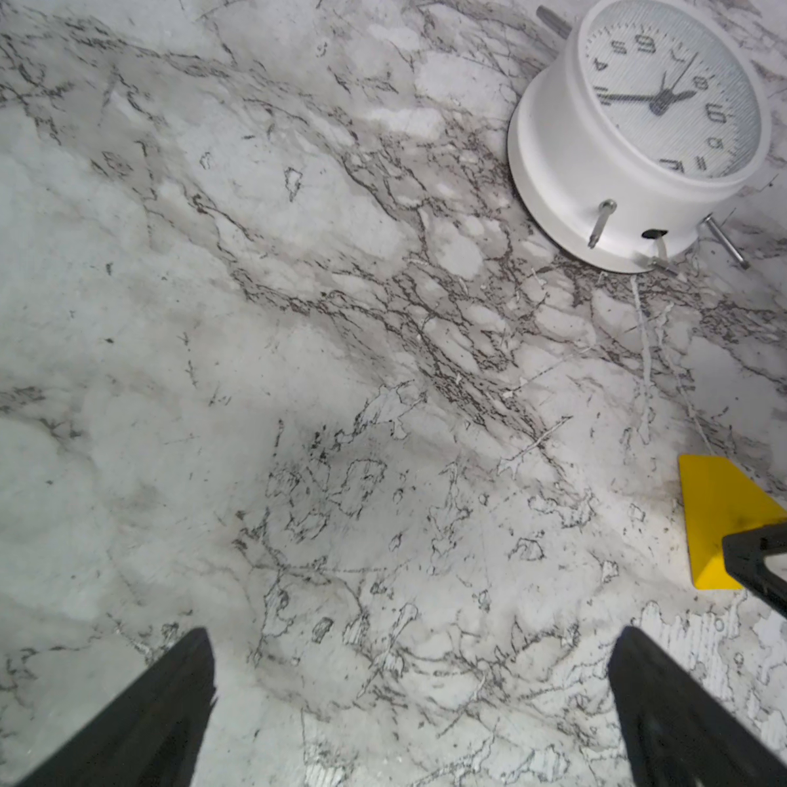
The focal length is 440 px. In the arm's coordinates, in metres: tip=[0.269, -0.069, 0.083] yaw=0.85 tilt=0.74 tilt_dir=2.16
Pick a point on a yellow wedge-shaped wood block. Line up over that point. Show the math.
Yellow wedge-shaped wood block: pixel (729, 506)
Where the gripper would land: (358, 598)
Offset right in the image ≈ 0.161 m
Offset up in the image ≈ 0.031 m
Image right, in the arm's axes = (cos(yaw), sin(yaw)) = (cos(0.85), sin(0.85)) = (0.660, 0.751)
Image up, in the arm's axes = (-sin(yaw), cos(yaw)) = (-0.751, 0.660)
Move = offset right * image right + offset up * image up = 0.161 * (0.660, 0.751) + 0.031 * (-0.751, 0.660) = (0.083, 0.141) m
Goal = tip + move = (0.269, -0.069) + (0.083, 0.141) = (0.352, 0.072) m
Distance to move = sqrt(0.083^2 + 0.141^2) = 0.164 m
Lined up to begin with (within 0.02 m)? 0.164 >= 0.02, so no
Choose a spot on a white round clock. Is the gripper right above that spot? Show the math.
White round clock: pixel (642, 121)
Where the gripper would land: (358, 598)
Offset right in the image ≈ 0.119 m
Offset up in the image ≈ 0.189 m
Image right, in the arm's axes = (cos(yaw), sin(yaw)) = (cos(0.85), sin(0.85)) = (0.660, 0.751)
Image up, in the arm's axes = (-sin(yaw), cos(yaw)) = (-0.751, 0.660)
Move = offset right * image right + offset up * image up = 0.119 * (0.660, 0.751) + 0.189 * (-0.751, 0.660) = (-0.063, 0.214) m
Goal = tip + move = (0.269, -0.069) + (-0.063, 0.214) = (0.206, 0.145) m
Distance to move = sqrt((-0.063)^2 + 0.214^2) = 0.223 m
Lined up (within 0.02 m)? 0.223 >= 0.02, so no
